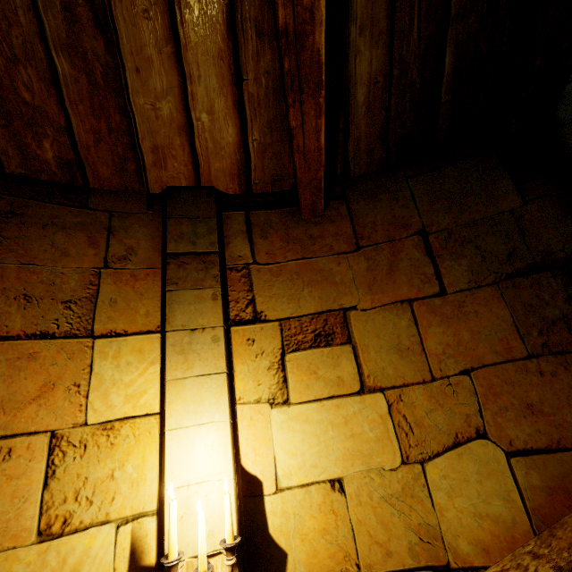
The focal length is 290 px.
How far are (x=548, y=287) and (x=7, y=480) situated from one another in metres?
4.06

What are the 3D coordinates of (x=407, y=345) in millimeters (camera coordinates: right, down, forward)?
(1059, 516, 2482)

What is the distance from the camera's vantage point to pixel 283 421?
2.34 metres

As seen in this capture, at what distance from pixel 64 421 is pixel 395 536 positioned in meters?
2.51

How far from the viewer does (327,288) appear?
2.76 m

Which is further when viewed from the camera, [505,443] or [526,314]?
[526,314]

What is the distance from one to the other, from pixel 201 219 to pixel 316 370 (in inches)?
70.6

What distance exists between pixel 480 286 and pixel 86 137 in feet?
11.4

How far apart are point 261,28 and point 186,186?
155cm

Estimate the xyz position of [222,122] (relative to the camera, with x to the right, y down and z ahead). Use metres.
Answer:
(-0.51, -1.32, 2.32)

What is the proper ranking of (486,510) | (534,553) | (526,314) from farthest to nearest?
(526,314)
(486,510)
(534,553)

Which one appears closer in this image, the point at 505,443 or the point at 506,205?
the point at 505,443

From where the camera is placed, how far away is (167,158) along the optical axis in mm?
2568

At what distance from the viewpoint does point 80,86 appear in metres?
1.92

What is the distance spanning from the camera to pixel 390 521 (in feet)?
6.89

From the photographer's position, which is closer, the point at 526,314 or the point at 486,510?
the point at 486,510

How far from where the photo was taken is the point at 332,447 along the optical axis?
2.29 m

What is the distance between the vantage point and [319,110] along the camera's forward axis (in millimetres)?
1877

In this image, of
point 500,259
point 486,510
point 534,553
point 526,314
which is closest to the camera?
point 534,553

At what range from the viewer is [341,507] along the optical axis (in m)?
2.14

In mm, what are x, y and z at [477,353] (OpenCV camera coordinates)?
(1557, 548, 2322)

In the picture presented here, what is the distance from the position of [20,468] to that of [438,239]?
365 cm

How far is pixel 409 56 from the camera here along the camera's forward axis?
6.72 feet
